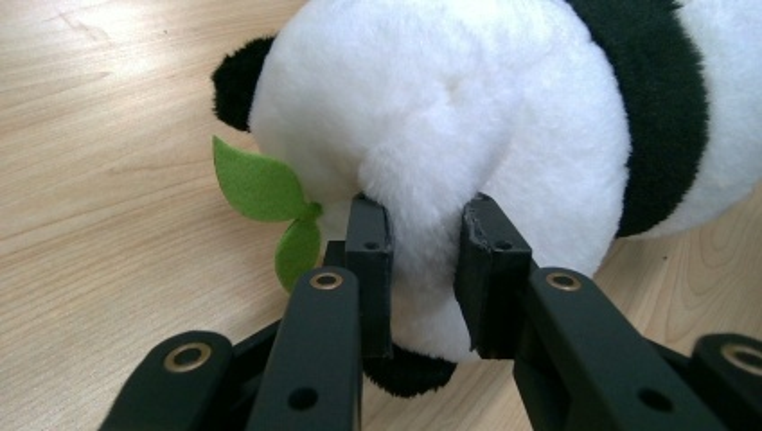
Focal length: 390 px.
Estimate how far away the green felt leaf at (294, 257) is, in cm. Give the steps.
Actual size ≈ 2.4 cm
Edge pixels: (282, 282), (314, 219)
Size in pixels = √((314 - 282)² + (282 - 219)²) = 71 px
Distance from the camera = focal length × actual size / size in pixels = 390 × 2.4 / 71 = 13.2 cm
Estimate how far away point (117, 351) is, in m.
0.13
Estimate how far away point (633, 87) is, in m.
0.12
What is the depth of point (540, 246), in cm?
11.5
